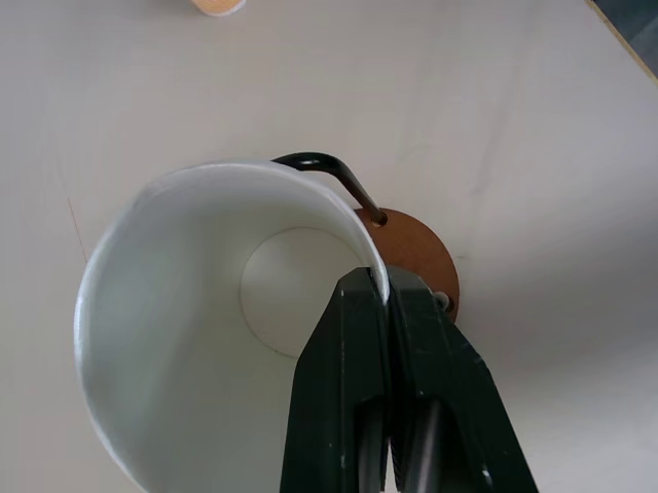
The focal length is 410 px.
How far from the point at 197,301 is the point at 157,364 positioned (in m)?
0.031

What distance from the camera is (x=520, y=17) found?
24.6 centimetres

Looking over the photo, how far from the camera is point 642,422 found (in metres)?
0.214

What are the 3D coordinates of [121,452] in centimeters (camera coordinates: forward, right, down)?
(7.9, -4.1, 4.0)

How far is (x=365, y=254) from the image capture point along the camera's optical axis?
0.082 metres

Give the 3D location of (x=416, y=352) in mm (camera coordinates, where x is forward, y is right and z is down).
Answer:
(63, 14, 16)

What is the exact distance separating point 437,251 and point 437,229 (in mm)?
19

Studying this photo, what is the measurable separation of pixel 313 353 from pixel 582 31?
0.271 m

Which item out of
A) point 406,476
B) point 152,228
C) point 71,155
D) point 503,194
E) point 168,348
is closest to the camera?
point 406,476

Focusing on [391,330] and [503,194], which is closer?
[391,330]

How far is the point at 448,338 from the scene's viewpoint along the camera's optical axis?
0.065 meters

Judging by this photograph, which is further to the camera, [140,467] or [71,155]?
[71,155]

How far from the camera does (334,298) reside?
75 millimetres

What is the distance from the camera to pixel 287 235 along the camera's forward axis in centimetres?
14.7

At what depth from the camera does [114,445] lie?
0.259ft

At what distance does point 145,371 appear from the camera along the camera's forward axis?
9.5 cm

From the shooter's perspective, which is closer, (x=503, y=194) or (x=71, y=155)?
(x=503, y=194)

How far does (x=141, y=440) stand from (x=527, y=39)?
0.282 meters

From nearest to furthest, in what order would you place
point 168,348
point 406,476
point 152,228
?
point 406,476
point 152,228
point 168,348

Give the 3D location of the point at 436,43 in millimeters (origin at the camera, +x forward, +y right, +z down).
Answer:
(258, 69, -132)

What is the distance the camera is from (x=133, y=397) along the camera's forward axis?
0.088m

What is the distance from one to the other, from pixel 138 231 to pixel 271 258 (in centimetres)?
6.9
